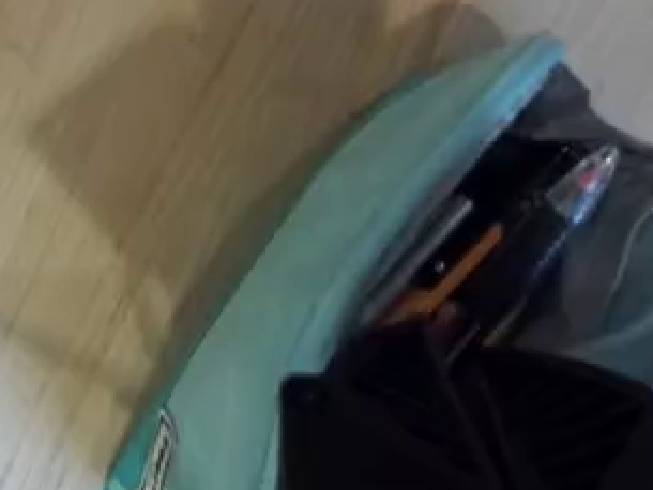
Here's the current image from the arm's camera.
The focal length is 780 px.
Question: In three-dimensional space, how far apart are the pens near (493, 236) and the spot at (407, 35)? No need to be exact.
Answer: 8 centimetres.

Question: What is the distance between the camera and the spot at (335, 9)? No need to be exact.
Answer: 27 centimetres.

Question: distance camera the pens near (493, 236)
No need to be exact.
Answer: 25 centimetres.

Question: From where this photo was taken, how far away is the spot at (13, 484)? No need to be exact.
Answer: 29 centimetres.

Question: how far the spot at (13, 484) from the spot at (243, 422)
No need to be exact.
Answer: 13 centimetres.

Question: What is the distance between the camera and the spot at (86, 469)? No need to be exact.
Answer: 29 centimetres.

Question: Range to the spot at (243, 422)? No need to be exact.
Answer: 22 centimetres.

Question: Along the viewing direction, how far away is the spot at (240, 170)? No need to be exact.
Answer: 28 centimetres.

